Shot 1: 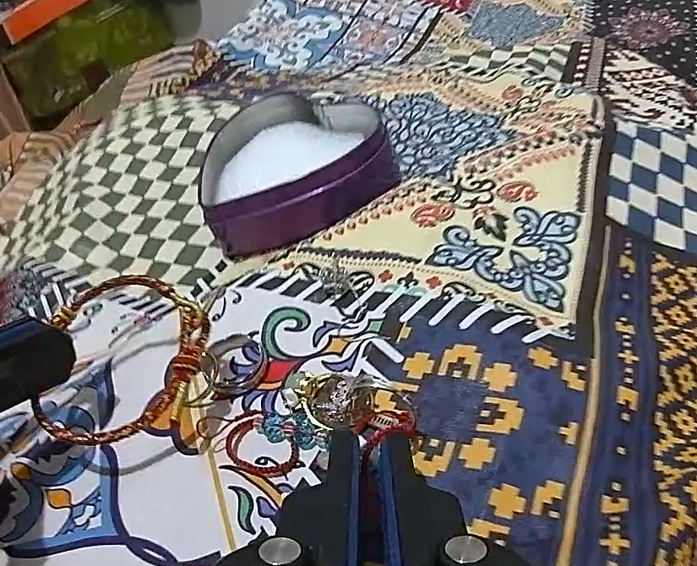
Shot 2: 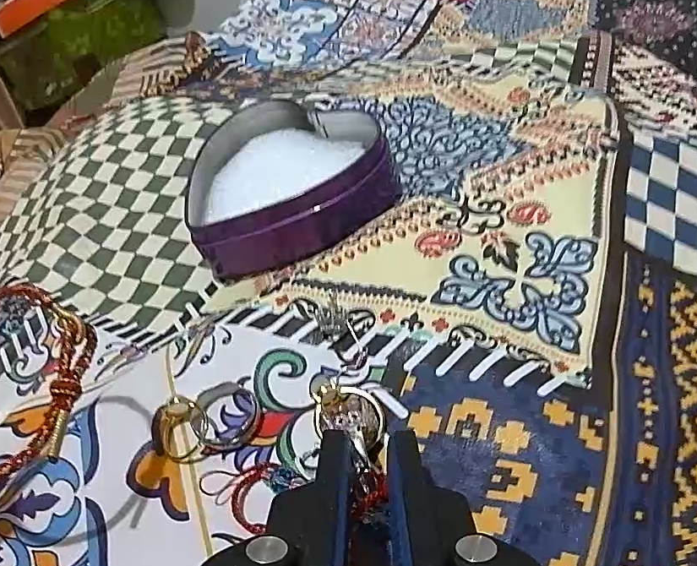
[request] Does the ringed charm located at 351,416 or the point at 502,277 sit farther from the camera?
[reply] the point at 502,277
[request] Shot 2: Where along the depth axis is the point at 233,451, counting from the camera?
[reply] 14.2 centimetres
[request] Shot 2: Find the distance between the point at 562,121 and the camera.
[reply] 23.2 centimetres
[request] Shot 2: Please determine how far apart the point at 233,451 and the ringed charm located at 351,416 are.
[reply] 3.5 centimetres
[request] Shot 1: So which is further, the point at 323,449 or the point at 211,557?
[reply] the point at 323,449
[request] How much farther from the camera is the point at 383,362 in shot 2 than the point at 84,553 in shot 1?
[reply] 4.3 centimetres
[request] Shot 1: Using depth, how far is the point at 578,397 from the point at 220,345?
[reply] 11.5 centimetres
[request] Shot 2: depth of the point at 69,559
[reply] 11.5 centimetres
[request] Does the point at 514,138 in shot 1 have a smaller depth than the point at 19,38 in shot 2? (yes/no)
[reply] yes
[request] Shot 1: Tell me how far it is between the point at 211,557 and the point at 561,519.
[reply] 8.4 centimetres
